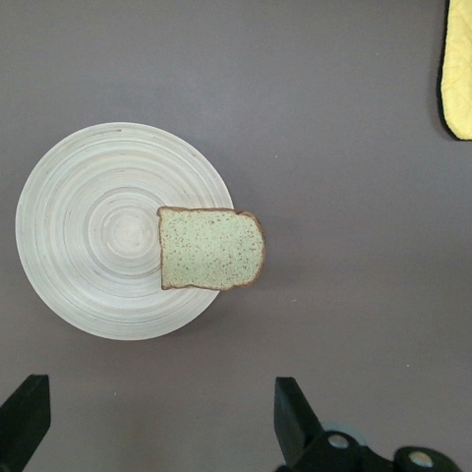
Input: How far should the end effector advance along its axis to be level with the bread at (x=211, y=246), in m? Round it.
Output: The axial distance from the jaws to the bread at (x=211, y=246) is 0.35 m.
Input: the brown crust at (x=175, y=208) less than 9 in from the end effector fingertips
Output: No.
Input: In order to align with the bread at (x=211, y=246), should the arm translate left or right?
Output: The bread at (x=211, y=246) is positioned to the gripper's right.
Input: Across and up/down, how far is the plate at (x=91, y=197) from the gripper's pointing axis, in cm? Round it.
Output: The alignment correction needed for the plate at (x=91, y=197) in the tool frame is 12 cm left and 9 cm up.
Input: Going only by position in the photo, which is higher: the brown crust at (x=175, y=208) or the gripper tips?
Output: The brown crust at (x=175, y=208) is higher in the photo.
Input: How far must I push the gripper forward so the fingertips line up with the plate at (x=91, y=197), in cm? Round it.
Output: Along the gripper's pointing direction, the plate at (x=91, y=197) lies ahead of the fingertips by 38 cm.
